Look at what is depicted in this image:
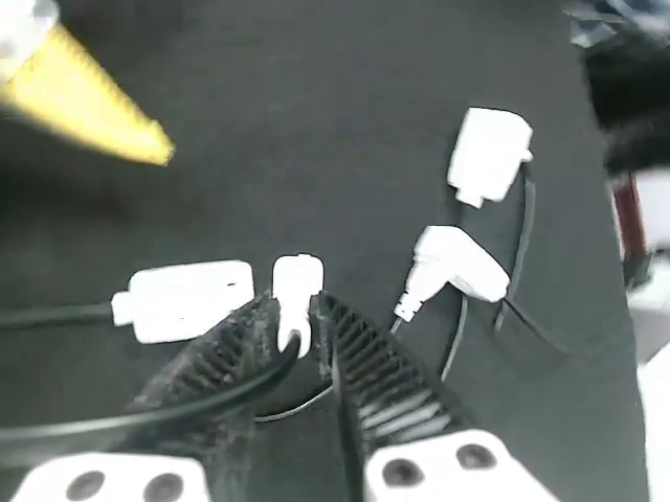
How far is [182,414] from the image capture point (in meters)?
0.084

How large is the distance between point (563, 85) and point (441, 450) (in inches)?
13.86

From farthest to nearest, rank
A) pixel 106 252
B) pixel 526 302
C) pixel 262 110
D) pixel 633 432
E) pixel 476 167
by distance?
pixel 633 432 → pixel 526 302 → pixel 476 167 → pixel 262 110 → pixel 106 252

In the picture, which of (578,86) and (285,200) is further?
(578,86)

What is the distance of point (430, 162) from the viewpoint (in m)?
0.295

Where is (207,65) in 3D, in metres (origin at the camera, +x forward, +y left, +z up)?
(0.230, 0.059, 0.087)

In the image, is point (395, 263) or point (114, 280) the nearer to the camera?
point (114, 280)

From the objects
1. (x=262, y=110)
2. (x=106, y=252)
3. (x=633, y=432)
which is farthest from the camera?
(x=633, y=432)

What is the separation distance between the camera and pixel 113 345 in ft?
0.688

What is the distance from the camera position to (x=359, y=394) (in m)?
0.096

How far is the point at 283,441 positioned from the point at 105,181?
155 mm

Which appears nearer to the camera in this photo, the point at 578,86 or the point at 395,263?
the point at 395,263

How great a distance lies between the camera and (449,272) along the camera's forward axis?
0.889ft

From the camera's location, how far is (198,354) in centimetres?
10.6

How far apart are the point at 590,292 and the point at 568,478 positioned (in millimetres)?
142

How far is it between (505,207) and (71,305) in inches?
10.46

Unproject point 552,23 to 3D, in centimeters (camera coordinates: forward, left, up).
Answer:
(34.8, -16.3, 16.2)

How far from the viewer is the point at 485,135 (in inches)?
11.01

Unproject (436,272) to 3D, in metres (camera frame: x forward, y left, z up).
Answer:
(0.270, -0.061, -0.016)

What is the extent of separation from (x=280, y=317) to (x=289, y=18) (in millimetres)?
182

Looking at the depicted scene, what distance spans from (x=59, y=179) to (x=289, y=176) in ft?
0.345

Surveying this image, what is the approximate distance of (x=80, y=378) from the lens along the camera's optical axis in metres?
0.203

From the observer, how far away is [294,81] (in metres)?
0.252
